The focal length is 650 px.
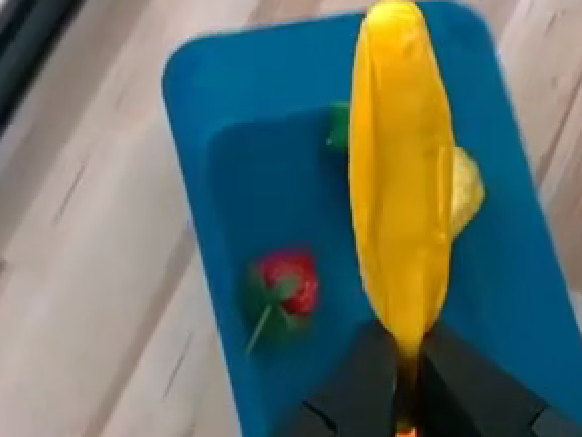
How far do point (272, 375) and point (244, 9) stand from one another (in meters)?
0.17

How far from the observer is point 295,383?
27.9 cm

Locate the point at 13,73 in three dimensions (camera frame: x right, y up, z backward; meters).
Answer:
(-0.119, 0.062, -0.295)

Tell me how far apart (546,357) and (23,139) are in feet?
0.78

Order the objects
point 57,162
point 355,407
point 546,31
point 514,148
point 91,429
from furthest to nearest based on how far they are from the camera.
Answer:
point 546,31
point 57,162
point 91,429
point 514,148
point 355,407

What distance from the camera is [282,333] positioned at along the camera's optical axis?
263 millimetres

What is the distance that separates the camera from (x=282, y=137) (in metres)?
0.30

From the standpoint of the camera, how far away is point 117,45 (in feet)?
1.01

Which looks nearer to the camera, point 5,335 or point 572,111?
point 5,335

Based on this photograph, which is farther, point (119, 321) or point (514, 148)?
point (119, 321)

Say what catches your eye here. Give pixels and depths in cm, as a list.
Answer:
- blue tupperware (226, 176): 29.8 cm
- yellow banana (399, 194): 9.5 cm

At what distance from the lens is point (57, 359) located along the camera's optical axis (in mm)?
277

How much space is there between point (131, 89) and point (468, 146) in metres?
0.15

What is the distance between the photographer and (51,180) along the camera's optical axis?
0.29 metres

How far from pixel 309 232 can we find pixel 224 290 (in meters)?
0.04

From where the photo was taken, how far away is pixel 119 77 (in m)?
0.31

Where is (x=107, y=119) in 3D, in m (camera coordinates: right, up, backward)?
(-0.081, 0.044, -0.301)

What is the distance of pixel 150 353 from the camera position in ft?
0.92
